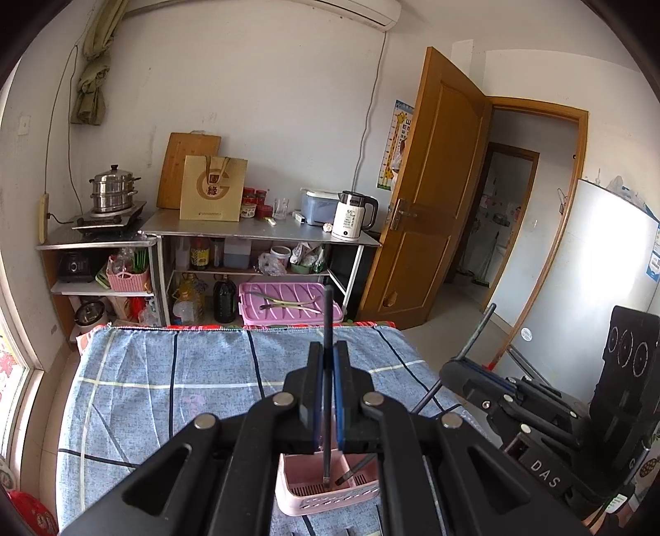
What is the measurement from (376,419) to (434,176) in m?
1.539

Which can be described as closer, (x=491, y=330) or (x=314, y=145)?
(x=314, y=145)

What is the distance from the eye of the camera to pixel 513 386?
12.1cm

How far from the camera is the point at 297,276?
63.98 inches

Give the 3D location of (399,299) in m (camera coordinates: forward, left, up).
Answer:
(1.721, -0.512, -0.110)

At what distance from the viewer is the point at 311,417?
7.4 centimetres

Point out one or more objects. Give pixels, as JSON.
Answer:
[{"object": "pink utensil caddy", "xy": [297, 493]}, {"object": "black chopstick", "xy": [328, 330]}]

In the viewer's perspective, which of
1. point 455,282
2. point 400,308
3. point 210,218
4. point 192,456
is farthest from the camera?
point 455,282

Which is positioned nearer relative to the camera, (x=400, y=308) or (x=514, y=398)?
(x=514, y=398)

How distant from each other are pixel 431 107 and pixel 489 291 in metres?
2.305

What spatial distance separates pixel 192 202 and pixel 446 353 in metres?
2.000

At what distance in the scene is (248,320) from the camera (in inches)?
46.00

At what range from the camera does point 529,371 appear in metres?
0.745

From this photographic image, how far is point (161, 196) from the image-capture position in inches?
44.79

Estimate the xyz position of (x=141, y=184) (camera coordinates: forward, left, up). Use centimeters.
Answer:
(108.8, 106.4, 57.1)

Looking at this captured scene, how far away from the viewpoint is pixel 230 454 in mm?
63

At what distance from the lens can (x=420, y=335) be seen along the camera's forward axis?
1.956m

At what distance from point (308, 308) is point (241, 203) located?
2.230 ft
